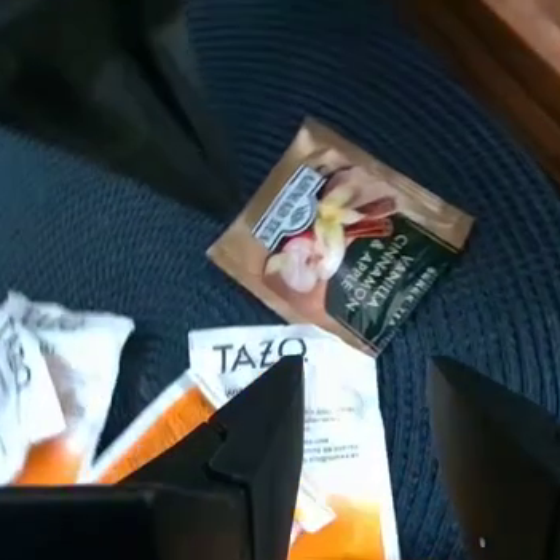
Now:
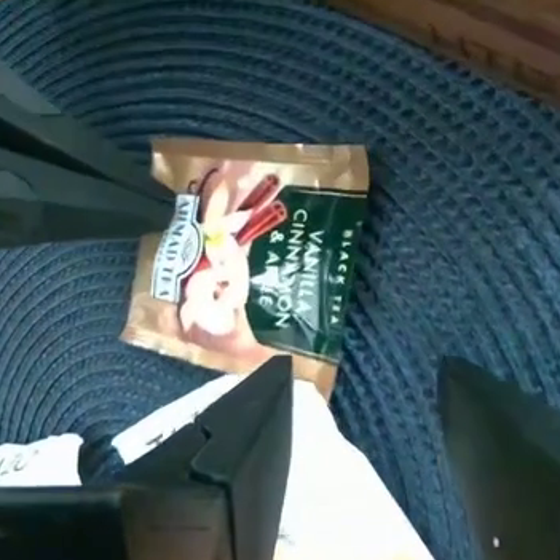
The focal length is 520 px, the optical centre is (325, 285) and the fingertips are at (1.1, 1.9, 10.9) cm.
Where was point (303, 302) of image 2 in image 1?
[374, 299]
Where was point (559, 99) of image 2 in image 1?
out of view
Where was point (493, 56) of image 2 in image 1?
out of view
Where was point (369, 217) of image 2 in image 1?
[451, 262]
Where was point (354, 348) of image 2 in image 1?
[397, 345]
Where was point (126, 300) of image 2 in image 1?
[225, 227]
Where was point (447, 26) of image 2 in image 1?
out of view
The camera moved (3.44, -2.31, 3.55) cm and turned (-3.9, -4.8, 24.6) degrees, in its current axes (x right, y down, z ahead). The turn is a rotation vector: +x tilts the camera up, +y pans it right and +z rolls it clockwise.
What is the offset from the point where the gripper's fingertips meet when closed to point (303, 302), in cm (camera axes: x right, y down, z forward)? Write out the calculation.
Same point in image 1: (374, 299)
Lens distortion: small
Corrected for the turn = (374, 299) rotated by (3.9, 4.8, -24.6) degrees = (411, 233)
Disparity in x = 411 - 303 = 108 px
Pixels from centre = 411 - 325 = 86 px
Depth = (focal length * move right - pixels from centre * move ahead) / disparity = (520 * 3.44 - 86 * 3.55) / 108 = (1788.8 - 305.3) / 108 = 1483.5 / 108 = 13.7 cm
Right of the camera = (x - centre x) * depth / focal length = (303 - 325) * 13.7 / 520 = -0.6 cm
Down from the camera = (y - centre y) * depth / focal length = (302 - 285) * 13.7 / 520 = 0.4 cm
From the fingertips = (right, down, depth) - fingertips = (-0.6, 0.4, 13.7) - (1.1, 1.9, 10.9) = (-1.7, -1.5, 2.8) cm
Between the fingers? no
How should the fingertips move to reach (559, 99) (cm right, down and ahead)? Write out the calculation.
Same point in image 1: out of view, so can't triangulate
Estimated depth ≈ 11.2 cm
Right of the camera = (x - centre x) * depth / focal length = (559 - 325) * 11.2 / 520 = 5.0 cm
Down from the camera = (y - centre y) * depth / focal length = (99 - 285) * 11.2 / 520 = -4.0 cm
From the fingertips = (right, down, depth) - fingertips = (5.0, -4.0, 11.2) - (1.1, 1.9, 10.9) = (3.9, -5.9, 0.3) cm
Between the fingers? no
